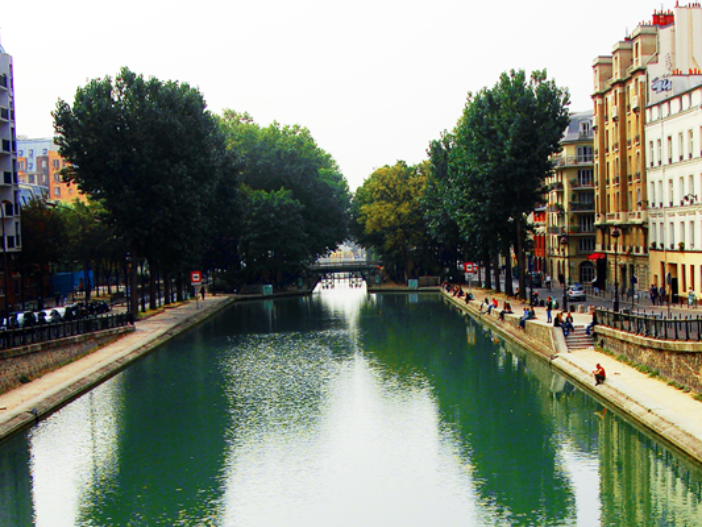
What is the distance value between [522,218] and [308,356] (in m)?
28.6

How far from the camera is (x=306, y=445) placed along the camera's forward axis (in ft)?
101

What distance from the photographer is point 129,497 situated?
25453 millimetres

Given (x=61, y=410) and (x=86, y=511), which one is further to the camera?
(x=61, y=410)

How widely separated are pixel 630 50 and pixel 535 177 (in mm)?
16957

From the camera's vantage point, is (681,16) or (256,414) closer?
(256,414)

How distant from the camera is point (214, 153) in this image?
76.8 m

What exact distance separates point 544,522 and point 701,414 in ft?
33.0

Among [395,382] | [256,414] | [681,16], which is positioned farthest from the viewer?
[681,16]

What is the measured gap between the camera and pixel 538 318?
58.2 m

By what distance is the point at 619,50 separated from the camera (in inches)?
3001

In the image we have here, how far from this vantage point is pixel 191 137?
69.1m

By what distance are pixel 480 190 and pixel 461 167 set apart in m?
3.37

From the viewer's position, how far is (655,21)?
71.6 m

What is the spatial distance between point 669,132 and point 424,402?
39.4 meters

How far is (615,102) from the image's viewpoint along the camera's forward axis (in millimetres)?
78109

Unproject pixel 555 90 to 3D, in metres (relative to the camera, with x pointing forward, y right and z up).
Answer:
(70.48, 17.81, 15.11)

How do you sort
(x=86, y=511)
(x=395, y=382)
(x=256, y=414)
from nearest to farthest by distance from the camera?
(x=86, y=511) < (x=256, y=414) < (x=395, y=382)

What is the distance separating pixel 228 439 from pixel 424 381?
14524mm

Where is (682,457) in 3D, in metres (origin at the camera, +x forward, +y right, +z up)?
(26.62, 10.92, -6.39)

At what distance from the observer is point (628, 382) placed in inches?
1422

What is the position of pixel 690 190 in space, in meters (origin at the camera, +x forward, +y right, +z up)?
(62.21, 26.12, 5.62)
